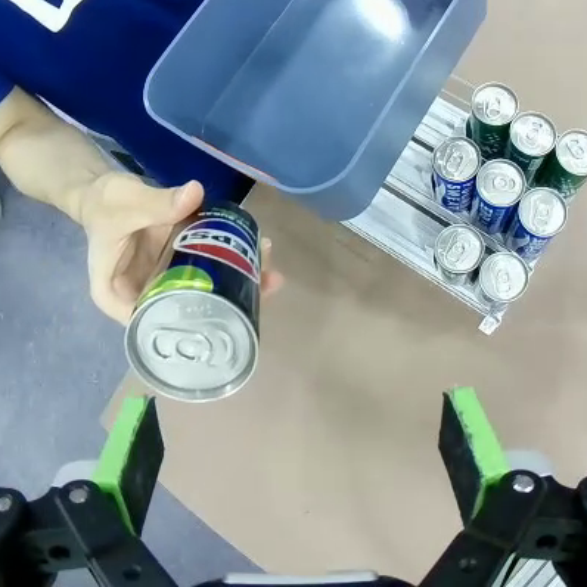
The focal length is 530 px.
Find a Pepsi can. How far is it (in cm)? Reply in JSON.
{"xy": [454, 155], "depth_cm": 53.7}
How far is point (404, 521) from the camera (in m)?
0.604
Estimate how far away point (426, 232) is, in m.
0.663
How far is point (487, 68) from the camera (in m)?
0.689
